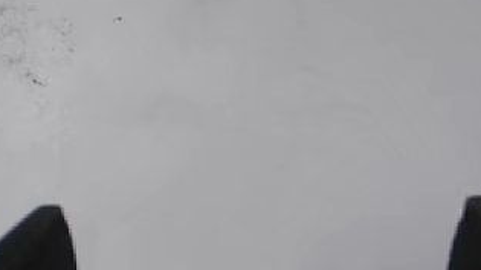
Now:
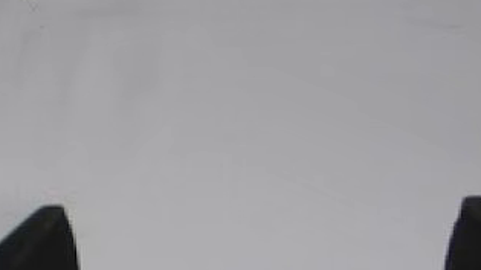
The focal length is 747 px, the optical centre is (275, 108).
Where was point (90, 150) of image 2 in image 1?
out of view
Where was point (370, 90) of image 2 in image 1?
[402, 236]
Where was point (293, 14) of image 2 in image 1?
[331, 120]
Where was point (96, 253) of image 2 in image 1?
out of view
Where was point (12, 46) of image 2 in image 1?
[19, 168]
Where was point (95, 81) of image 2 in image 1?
[106, 220]
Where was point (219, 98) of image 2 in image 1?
[236, 246]
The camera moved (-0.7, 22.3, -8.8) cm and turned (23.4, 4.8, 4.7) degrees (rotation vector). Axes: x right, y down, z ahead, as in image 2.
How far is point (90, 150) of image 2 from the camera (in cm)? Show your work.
Same point in image 1: out of view, so can't triangulate
Depth by eye ≈ 37.5 cm
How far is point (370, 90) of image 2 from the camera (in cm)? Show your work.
Same point in image 1: (402, 236)
Lens distortion: small
With the camera's turn undone = (402, 236) rotated by (-23.4, -4.8, -4.7) degrees = (379, 580)
Disparity in y = 580 - 90 = 490 px
Pixels from centre = 580 - 108 = 472 px
Depth = (focal length · move down - pixels from centre · move ahead) / disparity = (747 · 22.3 - 472 · (-8.8)) / 490 = (16658.1 - (-4153.6)) / 490 = 20811.7 / 490 = 42.5 cm
